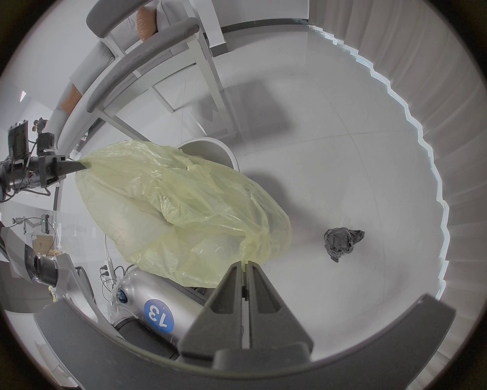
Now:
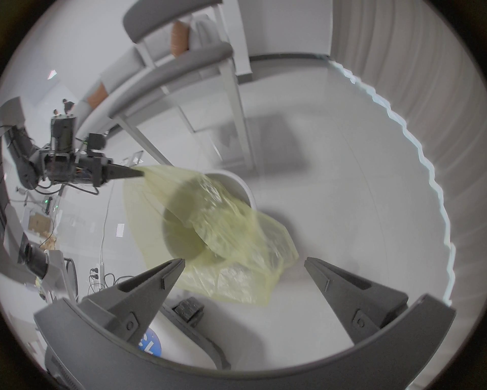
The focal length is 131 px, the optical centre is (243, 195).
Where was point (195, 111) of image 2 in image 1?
[172, 91]
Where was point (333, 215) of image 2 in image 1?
[320, 172]
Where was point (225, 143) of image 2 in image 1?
[206, 116]
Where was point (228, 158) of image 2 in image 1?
[212, 131]
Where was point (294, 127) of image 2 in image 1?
[275, 91]
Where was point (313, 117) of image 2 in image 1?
[294, 80]
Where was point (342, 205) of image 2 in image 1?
[328, 162]
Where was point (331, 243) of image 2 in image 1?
[321, 199]
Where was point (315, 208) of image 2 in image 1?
[301, 167]
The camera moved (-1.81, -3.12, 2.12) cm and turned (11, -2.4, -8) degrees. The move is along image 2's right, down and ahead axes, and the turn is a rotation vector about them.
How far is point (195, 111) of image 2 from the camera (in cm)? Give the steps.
Match in image 1: (172, 91)
Lens distortion: too large to triangulate
Estimated depth ≈ 88.7 cm
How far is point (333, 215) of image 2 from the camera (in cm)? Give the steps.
Match in image 1: (320, 172)
Lens distortion: too large to triangulate
Estimated depth ≈ 43.5 cm
